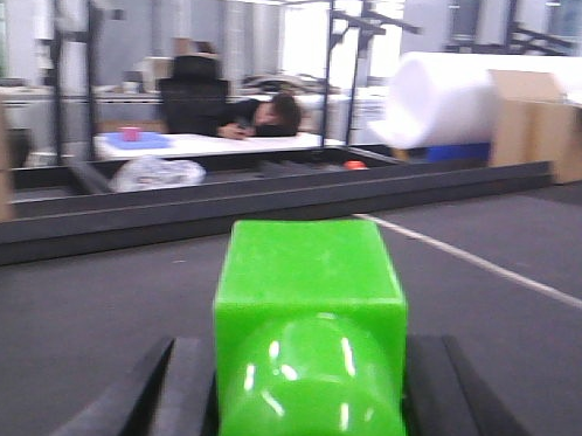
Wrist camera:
<question>Please report how much more distance separates the camera from the open cardboard box near 573,130 than from pixel 537,285.
[a] 4.638 meters
[b] 2.532 meters
[c] 1.382 meters
[d] 0.755 meters</question>
<answer>[d] 0.755 meters</answer>
<question>Pixel 166,251 and the green block near 312,293: which of them is farther from the lens?
[a] pixel 166,251
[b] the green block near 312,293</question>
<answer>[a] pixel 166,251</answer>
<question>I'd like to know the distance between the open cardboard box near 573,130 and the green block near 312,293.
[a] 1.914 meters
[b] 1.348 meters
[c] 0.950 meters</question>
<answer>[a] 1.914 meters</answer>
<question>How far off is pixel 98,261 from pixel 341,208?
[a] 0.140 meters
[b] 0.291 meters
[c] 0.604 meters
[d] 1.256 meters</question>
<answer>[c] 0.604 meters</answer>
<question>Give an estimate of the distance between pixel 37,336 and pixel 563,362.
[a] 1.186 meters
[b] 0.720 meters</question>
<answer>[b] 0.720 meters</answer>
<question>camera to pixel 37,336 distance pls
[a] 0.519 meters
[b] 1.252 meters
[c] 0.806 meters
[d] 0.334 meters</question>
<answer>[c] 0.806 meters</answer>
